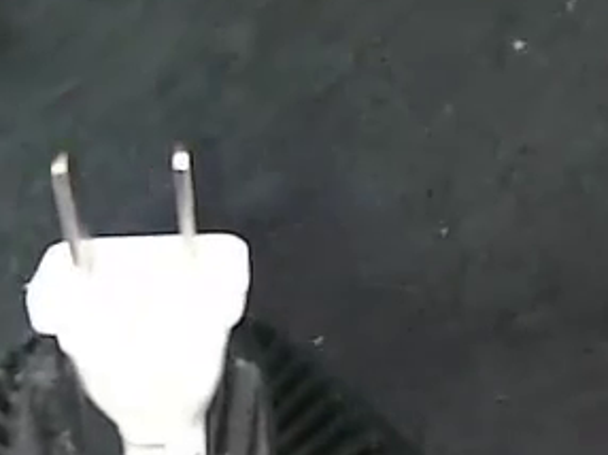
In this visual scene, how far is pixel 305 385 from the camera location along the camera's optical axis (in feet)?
0.379

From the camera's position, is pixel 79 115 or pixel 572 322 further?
pixel 572 322

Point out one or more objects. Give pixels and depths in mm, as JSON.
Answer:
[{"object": "two-prong plug", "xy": [141, 311], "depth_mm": 117}]

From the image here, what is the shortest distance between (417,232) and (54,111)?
52mm

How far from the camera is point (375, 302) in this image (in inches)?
5.52

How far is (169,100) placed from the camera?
0.406 ft

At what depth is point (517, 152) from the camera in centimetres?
13.4

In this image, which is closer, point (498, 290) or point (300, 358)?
point (300, 358)

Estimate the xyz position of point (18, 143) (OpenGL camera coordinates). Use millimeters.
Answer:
(-37, 11, -123)

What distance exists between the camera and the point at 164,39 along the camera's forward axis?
120 millimetres

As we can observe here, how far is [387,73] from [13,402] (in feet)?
0.204

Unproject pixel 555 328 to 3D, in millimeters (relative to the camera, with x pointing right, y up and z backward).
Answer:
(37, -15, -146)

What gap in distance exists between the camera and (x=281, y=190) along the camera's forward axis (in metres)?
0.131

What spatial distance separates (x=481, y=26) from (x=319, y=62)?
0.021 meters

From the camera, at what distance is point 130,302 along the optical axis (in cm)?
11.7

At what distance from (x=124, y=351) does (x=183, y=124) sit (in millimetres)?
31

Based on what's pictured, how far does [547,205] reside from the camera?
0.138 m
